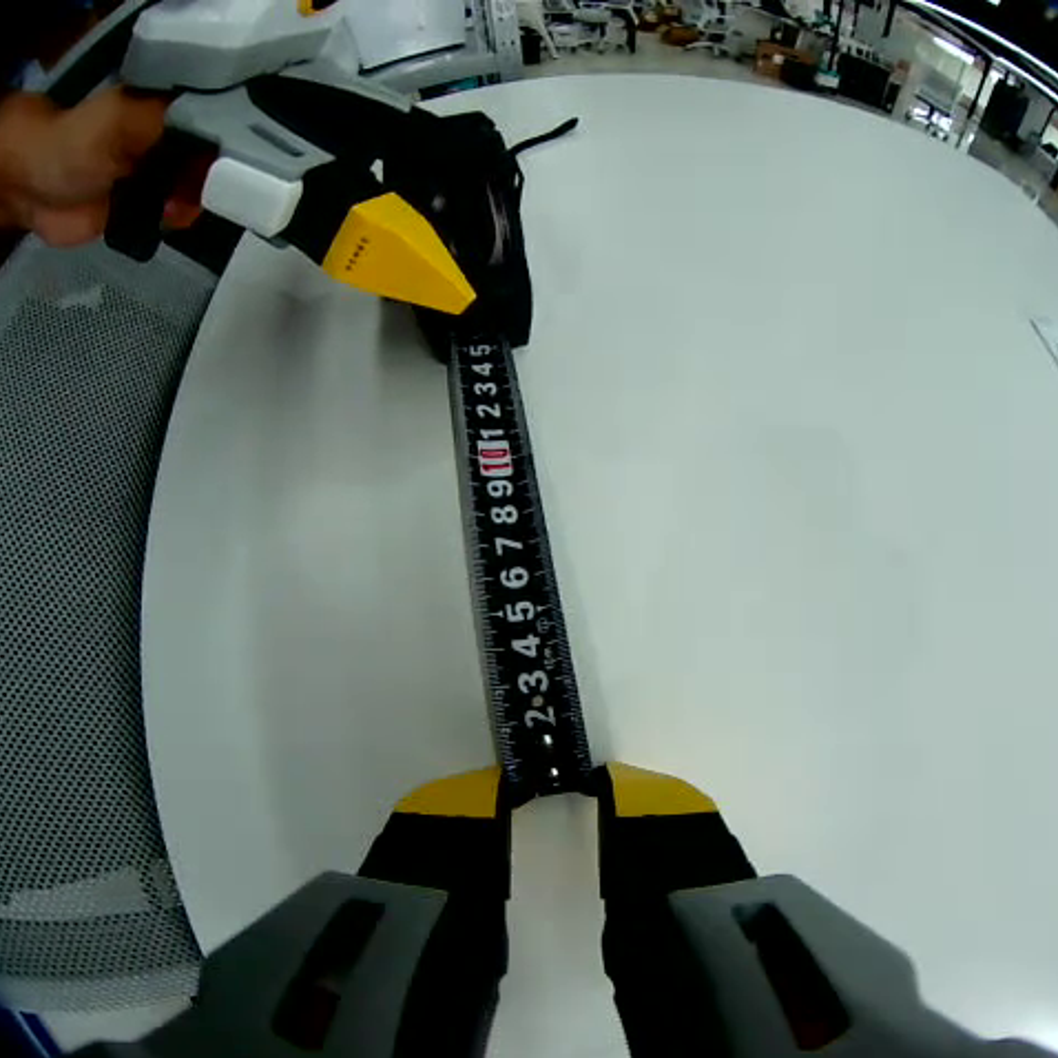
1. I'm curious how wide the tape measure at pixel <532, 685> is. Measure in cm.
2.3 centimetres.
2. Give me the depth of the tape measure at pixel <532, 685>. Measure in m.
0.120 metres.
